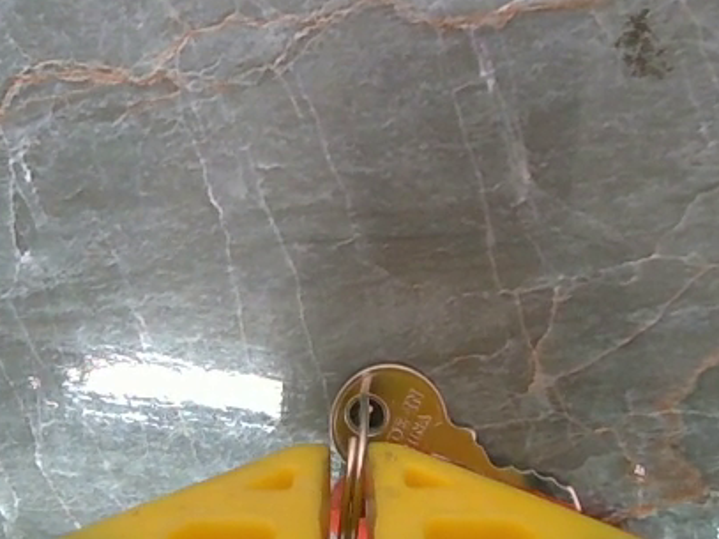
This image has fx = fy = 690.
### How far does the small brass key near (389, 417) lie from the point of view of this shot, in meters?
approximately 0.107 m

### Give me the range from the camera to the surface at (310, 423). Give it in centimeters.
approximately 11.0 cm

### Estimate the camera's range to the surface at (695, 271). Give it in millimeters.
approximately 95 mm

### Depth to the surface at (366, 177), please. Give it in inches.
approximately 3.9 in

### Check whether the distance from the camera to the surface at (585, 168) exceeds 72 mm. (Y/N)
Y

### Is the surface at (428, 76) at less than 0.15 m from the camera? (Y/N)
Y

